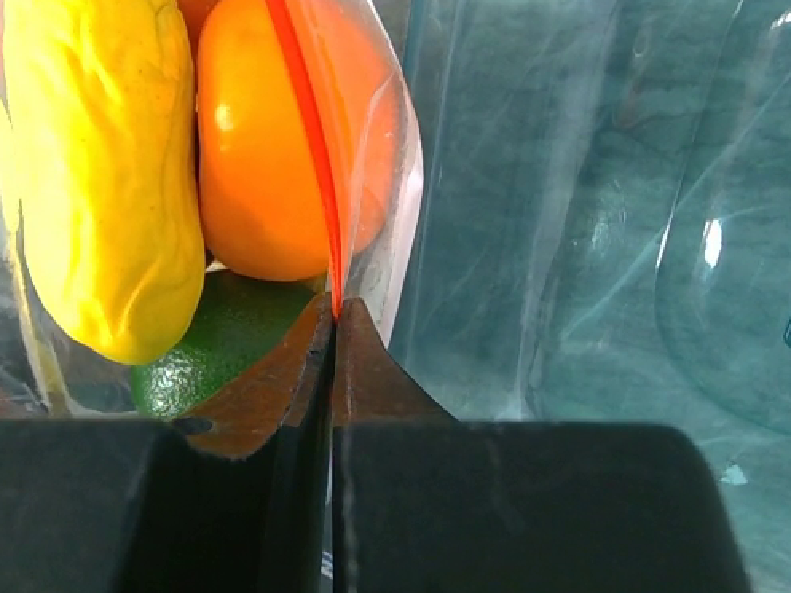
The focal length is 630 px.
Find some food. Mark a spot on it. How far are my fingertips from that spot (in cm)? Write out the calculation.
Where the fingertips would meet: pixel (337, 312), depth ≈ 14.9 cm
Food: pixel (98, 54), depth ≈ 14.6 cm
Forward = object depth − fingertip depth = 14.6 − 14.9 = -0.3 cm
Right of the fingertips ≈ -5.6 cm
Down from the fingertips ≈ -6.0 cm
Total distance = √(forward² + right² + down²) = √((-0.3)² + (-5.6)² + (-6.0)²) = 8.2 cm
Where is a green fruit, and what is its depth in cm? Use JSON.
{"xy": [243, 318], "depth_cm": 17.1}
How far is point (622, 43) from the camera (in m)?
0.225
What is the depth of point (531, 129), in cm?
25.0
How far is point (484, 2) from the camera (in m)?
0.248
